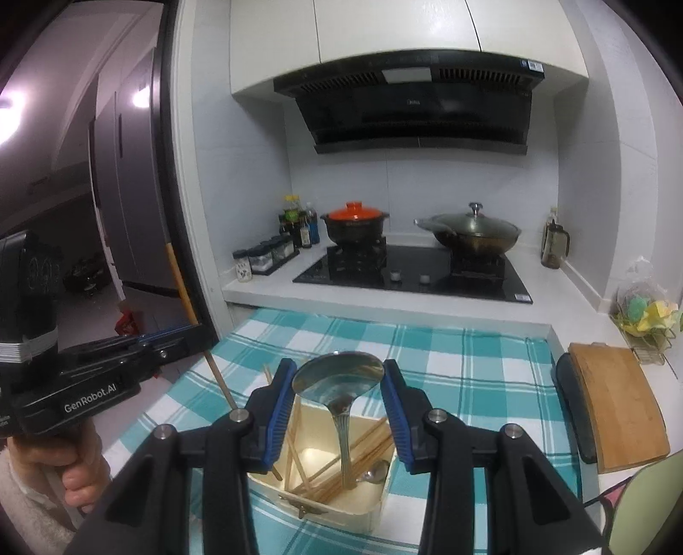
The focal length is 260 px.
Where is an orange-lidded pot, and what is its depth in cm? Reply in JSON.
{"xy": [354, 224], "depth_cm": 84.4}
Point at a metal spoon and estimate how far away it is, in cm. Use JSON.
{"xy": [339, 377], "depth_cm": 10.2}
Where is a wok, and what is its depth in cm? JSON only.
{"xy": [469, 232], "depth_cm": 65.6}
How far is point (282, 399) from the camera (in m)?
0.084
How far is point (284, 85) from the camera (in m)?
0.660
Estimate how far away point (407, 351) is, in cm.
57.5
